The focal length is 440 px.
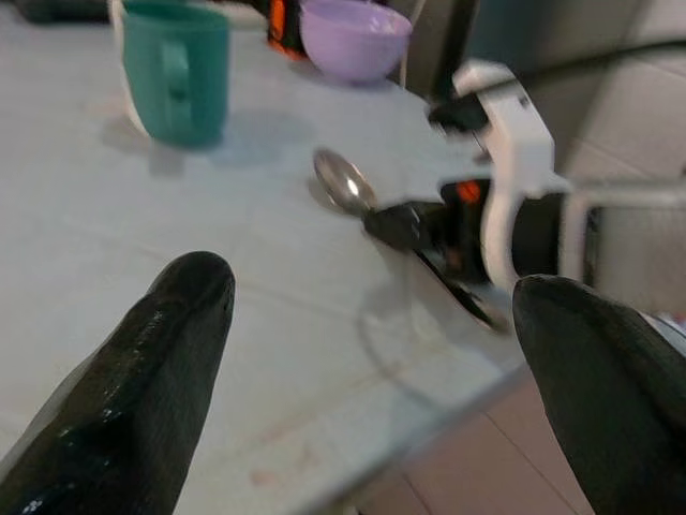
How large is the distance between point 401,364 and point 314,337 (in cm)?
4.8

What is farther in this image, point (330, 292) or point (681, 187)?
point (330, 292)

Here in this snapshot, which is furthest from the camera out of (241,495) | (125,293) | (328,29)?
(328,29)

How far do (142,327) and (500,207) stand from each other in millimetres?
185

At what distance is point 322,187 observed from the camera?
1.144 ft

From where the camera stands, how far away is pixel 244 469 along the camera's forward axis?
17.1cm

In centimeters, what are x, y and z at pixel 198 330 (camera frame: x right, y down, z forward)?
(-2.6, 1.3, 7.6)

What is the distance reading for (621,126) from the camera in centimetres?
84.6

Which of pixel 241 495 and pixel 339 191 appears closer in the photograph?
pixel 241 495

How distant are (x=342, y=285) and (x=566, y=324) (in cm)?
18.9

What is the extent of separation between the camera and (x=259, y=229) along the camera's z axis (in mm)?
292

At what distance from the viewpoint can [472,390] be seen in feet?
0.73

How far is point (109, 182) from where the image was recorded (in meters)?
0.30

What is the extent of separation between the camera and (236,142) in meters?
0.38

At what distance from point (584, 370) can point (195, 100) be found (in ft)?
1.06

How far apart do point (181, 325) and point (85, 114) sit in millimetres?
387

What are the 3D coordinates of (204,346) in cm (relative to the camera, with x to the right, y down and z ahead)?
(-2.6, 1.7, 7.9)

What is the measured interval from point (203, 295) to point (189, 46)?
0.904 feet

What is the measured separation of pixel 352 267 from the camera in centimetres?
27.7

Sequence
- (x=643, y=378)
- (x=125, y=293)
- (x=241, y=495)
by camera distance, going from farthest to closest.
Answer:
(x=125, y=293) > (x=241, y=495) > (x=643, y=378)

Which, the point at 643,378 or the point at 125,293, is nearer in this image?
the point at 643,378

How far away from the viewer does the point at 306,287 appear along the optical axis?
10.09 inches

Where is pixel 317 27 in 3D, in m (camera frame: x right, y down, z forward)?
(-0.035, -0.280, 0.519)
